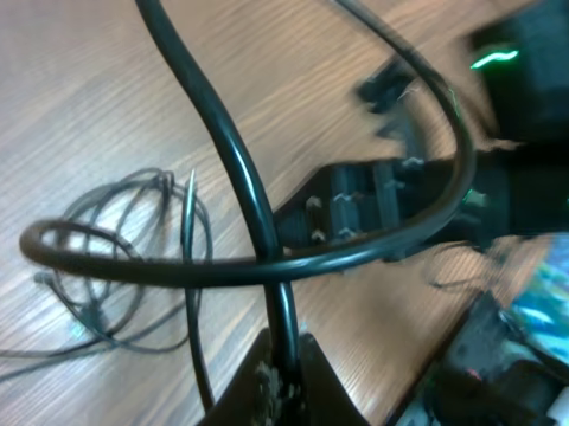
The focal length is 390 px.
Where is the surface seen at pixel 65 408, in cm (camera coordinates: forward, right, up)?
(34.1, -19.3, -17.3)

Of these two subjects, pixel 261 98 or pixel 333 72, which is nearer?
pixel 261 98

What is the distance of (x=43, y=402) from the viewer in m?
0.336

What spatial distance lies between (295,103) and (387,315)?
0.953 ft

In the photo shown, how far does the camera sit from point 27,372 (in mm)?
338

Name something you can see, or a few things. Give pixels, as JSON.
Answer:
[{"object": "black cable", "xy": [230, 159]}]

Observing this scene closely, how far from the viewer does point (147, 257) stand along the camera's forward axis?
39.3 centimetres

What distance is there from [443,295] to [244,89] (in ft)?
1.216

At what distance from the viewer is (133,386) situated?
1.189ft

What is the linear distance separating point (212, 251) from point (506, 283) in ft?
1.392

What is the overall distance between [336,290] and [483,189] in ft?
0.868

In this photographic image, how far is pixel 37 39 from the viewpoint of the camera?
15.99 inches

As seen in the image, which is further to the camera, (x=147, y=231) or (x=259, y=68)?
(x=259, y=68)

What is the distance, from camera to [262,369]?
72 mm

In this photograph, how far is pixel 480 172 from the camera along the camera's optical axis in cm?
22.0

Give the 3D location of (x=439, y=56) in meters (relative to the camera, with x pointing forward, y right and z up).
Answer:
(0.608, 0.248, 0.251)

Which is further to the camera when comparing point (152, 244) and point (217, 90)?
point (217, 90)

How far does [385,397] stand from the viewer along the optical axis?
1.458 ft
